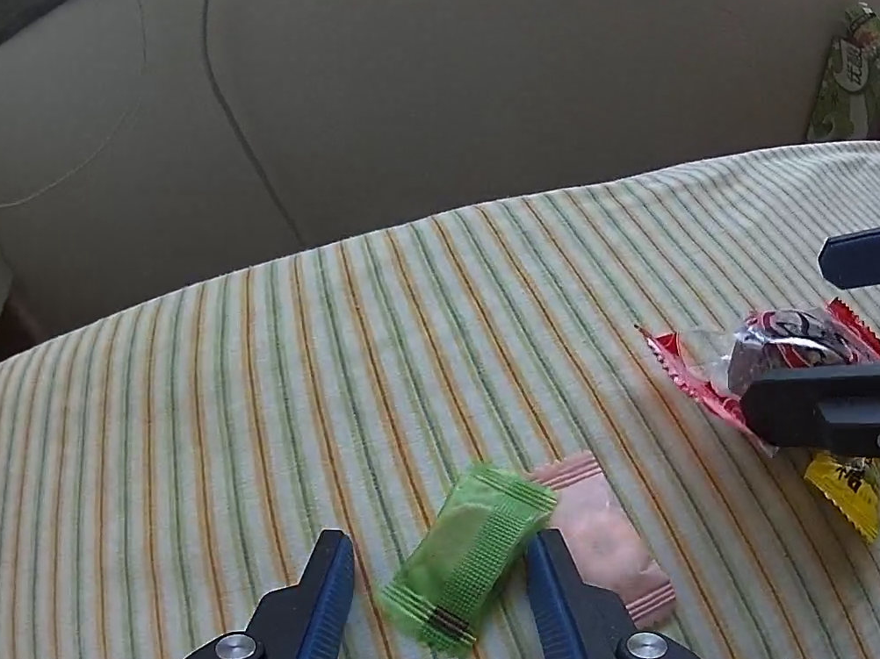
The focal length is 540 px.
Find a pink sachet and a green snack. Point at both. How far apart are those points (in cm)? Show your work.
Pink sachet: pixel (609, 553), depth ~ 11.8 cm
Green snack: pixel (439, 592), depth ~ 11.7 cm
Difference across the image ~ 4.0 cm
Depth difference = 11.8 - 11.7 = 0.1 cm
Distance = sqrt(difference across the image**2 + depth difference**2) = sqrt(4.0**2 + 0.1**2) = 4.0 cm
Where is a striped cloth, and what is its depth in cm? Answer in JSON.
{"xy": [161, 462], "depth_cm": 14.6}
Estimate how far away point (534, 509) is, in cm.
12.5
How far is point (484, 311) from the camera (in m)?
0.172
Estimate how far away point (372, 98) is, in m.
0.456
